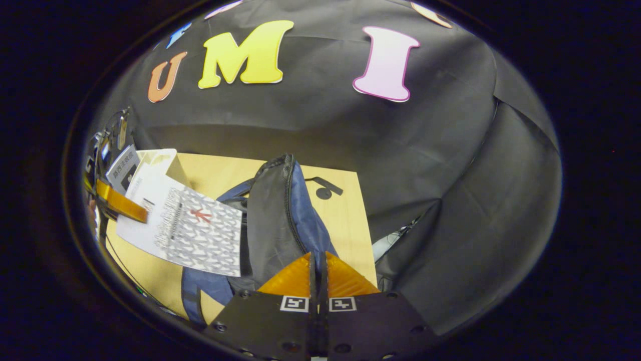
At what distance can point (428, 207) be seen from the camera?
0.69m

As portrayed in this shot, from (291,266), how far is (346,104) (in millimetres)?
489

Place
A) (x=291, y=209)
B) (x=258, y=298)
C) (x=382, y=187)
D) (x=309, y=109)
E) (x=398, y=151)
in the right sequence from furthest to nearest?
1. (x=382, y=187)
2. (x=398, y=151)
3. (x=309, y=109)
4. (x=291, y=209)
5. (x=258, y=298)

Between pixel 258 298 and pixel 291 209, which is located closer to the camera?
pixel 258 298

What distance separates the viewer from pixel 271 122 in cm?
49.1

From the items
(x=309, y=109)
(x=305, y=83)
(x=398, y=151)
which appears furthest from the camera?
(x=398, y=151)

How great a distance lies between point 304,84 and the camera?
381 mm

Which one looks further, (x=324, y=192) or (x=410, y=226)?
(x=410, y=226)

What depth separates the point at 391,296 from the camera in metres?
0.07

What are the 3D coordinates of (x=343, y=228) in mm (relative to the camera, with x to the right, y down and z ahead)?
(81, 110, 490)

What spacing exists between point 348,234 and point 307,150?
1.201 feet

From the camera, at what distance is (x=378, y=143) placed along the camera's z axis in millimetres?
515

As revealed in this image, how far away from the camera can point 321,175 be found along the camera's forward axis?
2.123 ft

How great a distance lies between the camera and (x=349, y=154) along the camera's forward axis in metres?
0.58

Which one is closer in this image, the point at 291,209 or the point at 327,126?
the point at 291,209

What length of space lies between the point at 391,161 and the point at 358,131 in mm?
186

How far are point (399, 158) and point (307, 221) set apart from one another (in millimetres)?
533

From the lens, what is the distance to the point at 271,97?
42.1cm

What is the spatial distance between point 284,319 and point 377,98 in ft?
1.77

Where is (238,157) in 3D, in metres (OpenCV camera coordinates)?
(-0.348, -0.196, 0.661)

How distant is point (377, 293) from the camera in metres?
0.07

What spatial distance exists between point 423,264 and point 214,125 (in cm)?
121.3

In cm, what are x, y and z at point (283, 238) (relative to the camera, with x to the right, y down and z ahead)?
(-3.3, 4.7, 15.6)
